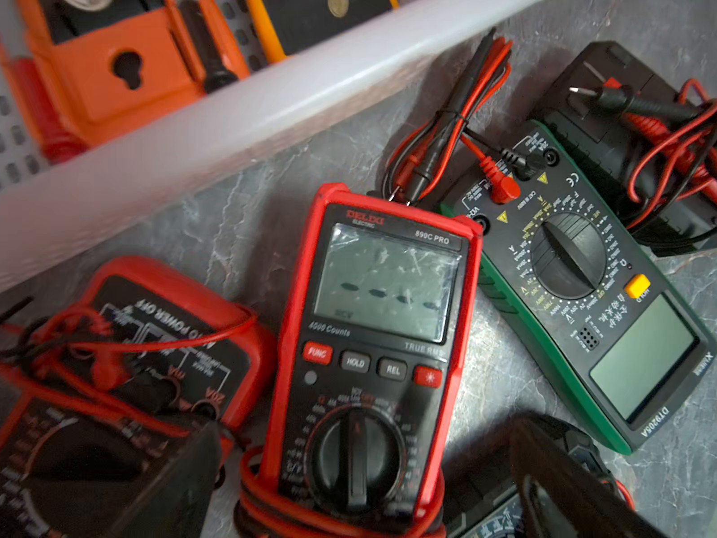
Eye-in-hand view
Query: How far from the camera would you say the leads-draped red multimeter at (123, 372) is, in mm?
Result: 120mm
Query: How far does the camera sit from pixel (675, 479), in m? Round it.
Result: 0.19m
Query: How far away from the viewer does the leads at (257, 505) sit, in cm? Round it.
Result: 12cm
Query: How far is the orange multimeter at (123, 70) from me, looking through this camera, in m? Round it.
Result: 0.12m
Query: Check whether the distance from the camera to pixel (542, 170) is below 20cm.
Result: yes
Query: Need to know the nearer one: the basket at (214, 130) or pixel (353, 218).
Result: the basket at (214, 130)
